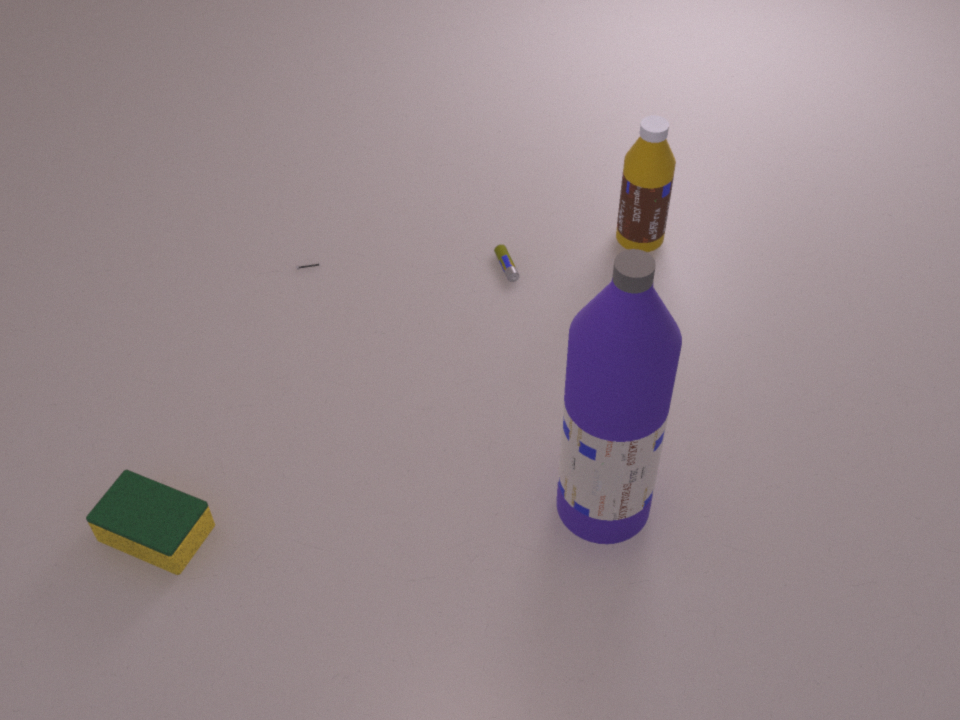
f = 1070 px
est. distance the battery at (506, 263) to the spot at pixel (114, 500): 492 millimetres
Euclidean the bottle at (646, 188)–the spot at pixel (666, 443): 291 millimetres
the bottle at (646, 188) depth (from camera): 1164 millimetres
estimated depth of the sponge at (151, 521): 954 millimetres
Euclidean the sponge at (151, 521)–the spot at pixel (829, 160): 918 millimetres
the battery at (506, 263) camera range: 1205 millimetres
